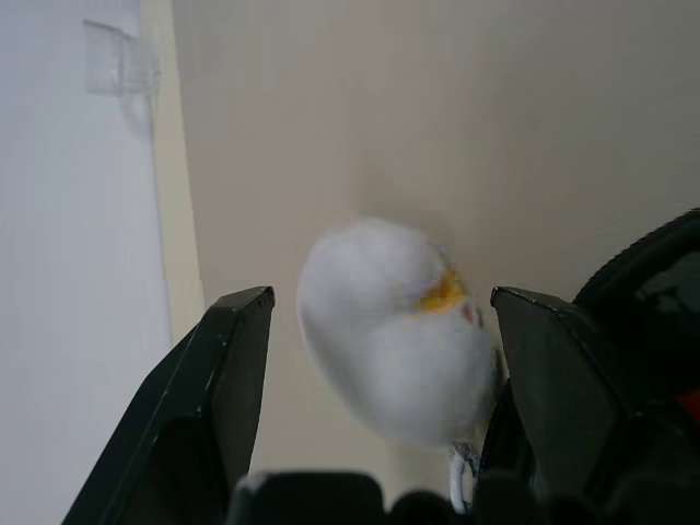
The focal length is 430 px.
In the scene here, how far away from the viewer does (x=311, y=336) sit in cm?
11.8

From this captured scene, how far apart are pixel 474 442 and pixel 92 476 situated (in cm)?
8.7

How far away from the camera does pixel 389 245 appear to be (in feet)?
0.38

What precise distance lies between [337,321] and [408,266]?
23mm

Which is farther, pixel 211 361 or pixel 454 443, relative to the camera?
pixel 454 443

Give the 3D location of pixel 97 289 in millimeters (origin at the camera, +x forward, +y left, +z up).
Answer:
(545, 322, -30)

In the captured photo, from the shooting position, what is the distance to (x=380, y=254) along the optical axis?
11.2cm

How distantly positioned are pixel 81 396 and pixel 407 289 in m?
0.56

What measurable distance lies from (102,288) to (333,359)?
1.757ft

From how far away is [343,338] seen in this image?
0.359ft

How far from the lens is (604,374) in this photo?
65 mm

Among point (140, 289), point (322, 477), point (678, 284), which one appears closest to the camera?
point (322, 477)

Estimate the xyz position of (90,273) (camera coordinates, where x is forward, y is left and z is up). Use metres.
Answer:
(0.544, 0.331, -0.011)

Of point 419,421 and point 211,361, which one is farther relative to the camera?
point 419,421

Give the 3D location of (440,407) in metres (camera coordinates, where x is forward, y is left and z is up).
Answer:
(0.102, -0.021, -0.034)

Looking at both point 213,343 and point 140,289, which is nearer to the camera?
point 213,343

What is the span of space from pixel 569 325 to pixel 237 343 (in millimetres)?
57

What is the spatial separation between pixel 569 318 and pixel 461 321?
0.105 feet

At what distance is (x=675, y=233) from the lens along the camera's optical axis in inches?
3.00

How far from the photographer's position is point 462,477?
4.51 inches

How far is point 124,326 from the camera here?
549 mm

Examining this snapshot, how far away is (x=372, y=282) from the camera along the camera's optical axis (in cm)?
10.9

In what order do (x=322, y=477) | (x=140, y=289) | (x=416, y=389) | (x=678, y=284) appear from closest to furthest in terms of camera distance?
1. (x=322, y=477)
2. (x=678, y=284)
3. (x=416, y=389)
4. (x=140, y=289)
